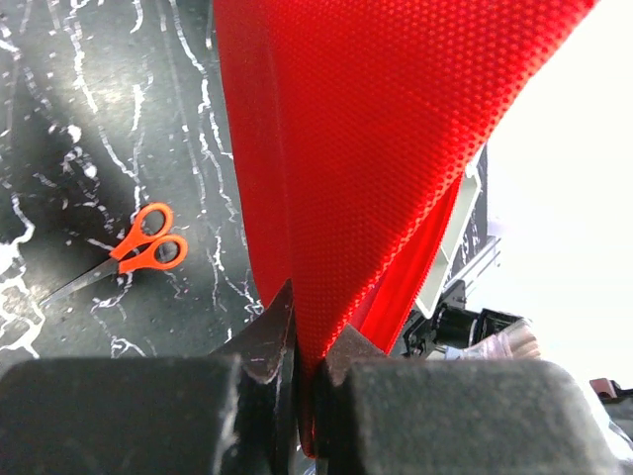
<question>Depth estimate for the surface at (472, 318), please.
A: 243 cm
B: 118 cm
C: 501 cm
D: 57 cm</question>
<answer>D: 57 cm</answer>
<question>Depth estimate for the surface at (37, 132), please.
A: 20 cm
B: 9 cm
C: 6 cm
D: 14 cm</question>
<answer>A: 20 cm</answer>
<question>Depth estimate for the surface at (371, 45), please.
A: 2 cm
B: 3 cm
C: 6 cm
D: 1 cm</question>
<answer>C: 6 cm</answer>
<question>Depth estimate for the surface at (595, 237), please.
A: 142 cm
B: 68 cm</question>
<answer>B: 68 cm</answer>
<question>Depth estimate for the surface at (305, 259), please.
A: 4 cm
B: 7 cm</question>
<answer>B: 7 cm</answer>
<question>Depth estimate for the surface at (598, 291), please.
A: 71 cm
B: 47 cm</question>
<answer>A: 71 cm</answer>
